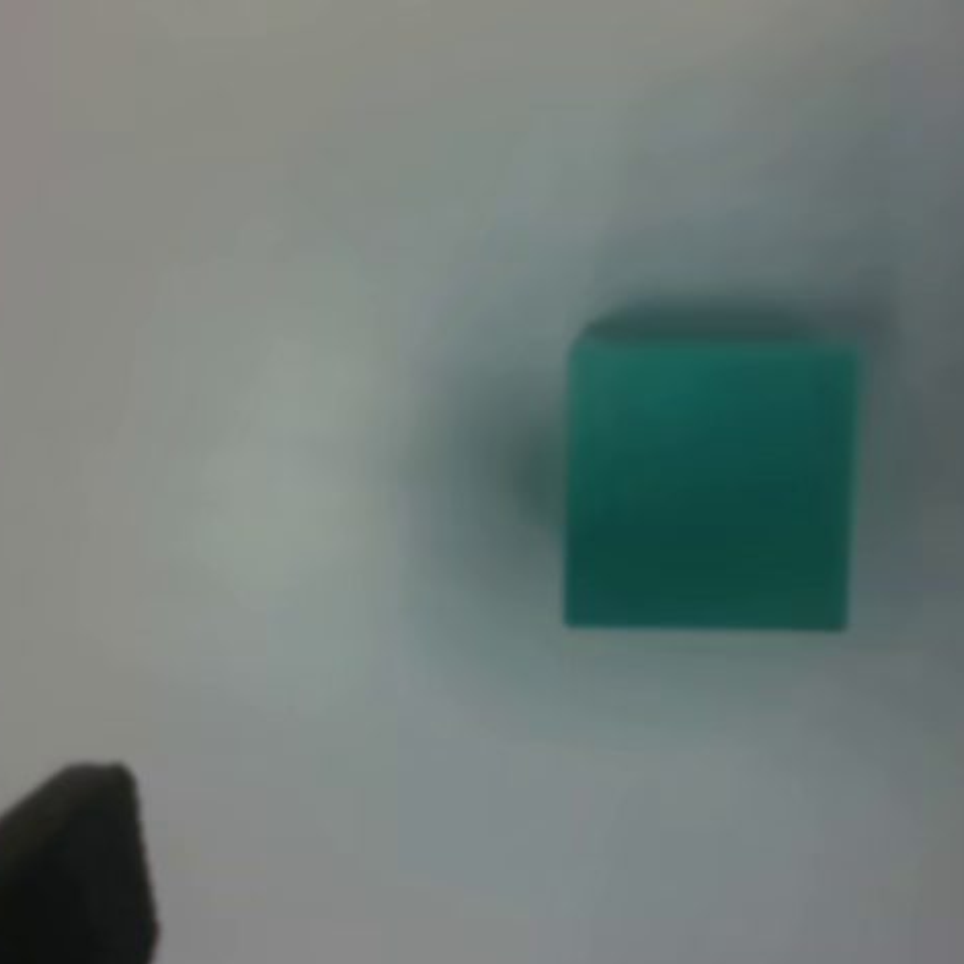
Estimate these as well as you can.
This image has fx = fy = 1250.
Q: The teal cube: how wide?
A) 24mm
B) 62mm
C) 39mm
D) 100mm
A: C)
Q: I want to know how far the teal cube is from the camera.
A) 170mm
B) 81mm
A: A)
